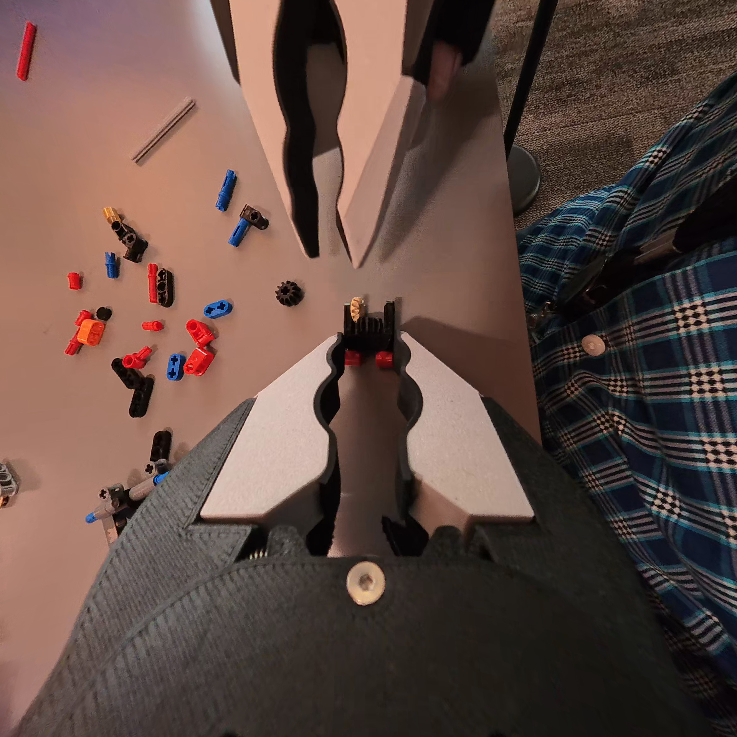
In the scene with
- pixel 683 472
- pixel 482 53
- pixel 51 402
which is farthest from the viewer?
pixel 51 402

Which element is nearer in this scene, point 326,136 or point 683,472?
point 683,472

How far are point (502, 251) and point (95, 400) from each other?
0.246 metres

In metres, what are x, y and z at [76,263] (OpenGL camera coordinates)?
(-0.194, 0.070, -0.205)

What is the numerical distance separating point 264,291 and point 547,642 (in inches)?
6.93

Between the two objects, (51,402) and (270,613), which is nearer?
(270,613)

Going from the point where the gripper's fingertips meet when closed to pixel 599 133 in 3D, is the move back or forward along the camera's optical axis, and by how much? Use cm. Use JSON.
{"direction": "forward", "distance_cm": 73.9}

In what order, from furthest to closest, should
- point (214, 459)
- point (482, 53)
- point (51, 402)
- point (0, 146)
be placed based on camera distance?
point (0, 146), point (51, 402), point (482, 53), point (214, 459)

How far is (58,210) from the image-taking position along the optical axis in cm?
21.4

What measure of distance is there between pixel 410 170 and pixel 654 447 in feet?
0.550

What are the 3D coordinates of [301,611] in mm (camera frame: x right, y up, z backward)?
(-10, -36, -46)

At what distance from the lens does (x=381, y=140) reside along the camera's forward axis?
100mm

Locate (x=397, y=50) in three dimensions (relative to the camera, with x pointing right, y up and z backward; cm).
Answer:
(0.8, 8.8, -8.6)

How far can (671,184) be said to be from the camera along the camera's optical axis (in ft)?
0.427

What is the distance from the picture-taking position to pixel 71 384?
0.192 meters

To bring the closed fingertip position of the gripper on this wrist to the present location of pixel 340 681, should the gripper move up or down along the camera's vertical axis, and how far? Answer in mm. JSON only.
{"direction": "down", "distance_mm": 56}

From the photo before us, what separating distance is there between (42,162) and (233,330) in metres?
0.209

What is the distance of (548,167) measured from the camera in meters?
0.910

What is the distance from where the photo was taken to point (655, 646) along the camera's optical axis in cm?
4.6

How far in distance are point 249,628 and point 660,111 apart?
4.569 ft

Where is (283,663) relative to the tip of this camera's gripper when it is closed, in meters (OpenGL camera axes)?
(-0.011, -0.055, 0.110)

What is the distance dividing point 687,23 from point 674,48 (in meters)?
0.083

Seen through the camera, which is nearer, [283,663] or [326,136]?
[283,663]

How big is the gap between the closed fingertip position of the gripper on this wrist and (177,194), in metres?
0.160

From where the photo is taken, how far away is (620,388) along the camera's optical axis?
129 millimetres

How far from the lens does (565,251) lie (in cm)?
24.8

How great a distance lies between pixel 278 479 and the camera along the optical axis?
0.229 feet
